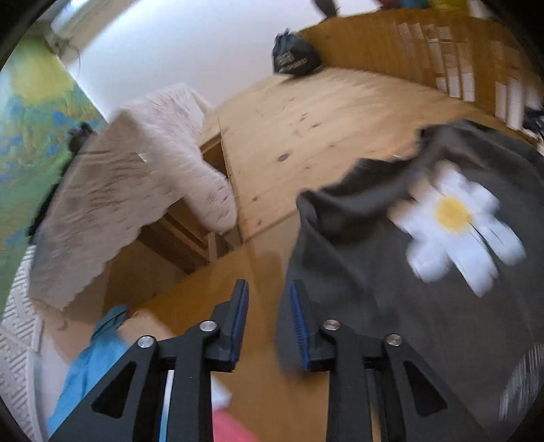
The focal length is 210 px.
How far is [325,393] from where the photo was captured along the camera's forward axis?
0.174 m

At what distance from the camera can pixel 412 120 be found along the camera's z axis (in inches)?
13.40

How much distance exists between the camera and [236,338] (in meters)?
0.075

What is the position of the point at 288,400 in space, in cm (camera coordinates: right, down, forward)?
(2.4, 20.0, 18.5)

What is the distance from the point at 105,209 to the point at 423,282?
40.8cm

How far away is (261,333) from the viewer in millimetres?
254

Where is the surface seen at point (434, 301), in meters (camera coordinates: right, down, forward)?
(0.182, 0.078, 0.164)

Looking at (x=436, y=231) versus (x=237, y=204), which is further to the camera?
(x=237, y=204)

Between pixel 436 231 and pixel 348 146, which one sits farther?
pixel 348 146

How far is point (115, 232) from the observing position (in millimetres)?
249

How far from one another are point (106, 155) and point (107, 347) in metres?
0.368

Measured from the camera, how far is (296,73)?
86.9 centimetres

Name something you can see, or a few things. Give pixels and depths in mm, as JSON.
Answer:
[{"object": "dark grey shirt", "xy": [391, 272], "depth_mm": 203}, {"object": "cream knitted throw", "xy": [136, 190], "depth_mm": 229}, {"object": "table", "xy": [306, 129], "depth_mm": 499}]

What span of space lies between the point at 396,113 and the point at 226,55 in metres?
1.312

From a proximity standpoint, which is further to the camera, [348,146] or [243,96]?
[243,96]

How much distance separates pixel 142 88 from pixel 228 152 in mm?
1148

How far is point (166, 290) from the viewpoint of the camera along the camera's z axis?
39.3 centimetres

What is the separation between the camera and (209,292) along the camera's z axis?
1.103 ft
